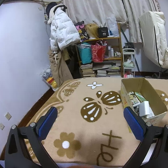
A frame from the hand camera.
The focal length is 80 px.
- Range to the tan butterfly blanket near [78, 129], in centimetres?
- 31.0 cm
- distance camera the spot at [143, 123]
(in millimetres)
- 59 mm
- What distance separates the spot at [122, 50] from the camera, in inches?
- 39.0 in
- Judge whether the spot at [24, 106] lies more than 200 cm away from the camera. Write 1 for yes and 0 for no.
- 0
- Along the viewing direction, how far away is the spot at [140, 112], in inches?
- 10.7 in
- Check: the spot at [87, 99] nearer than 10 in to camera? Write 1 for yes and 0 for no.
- 0
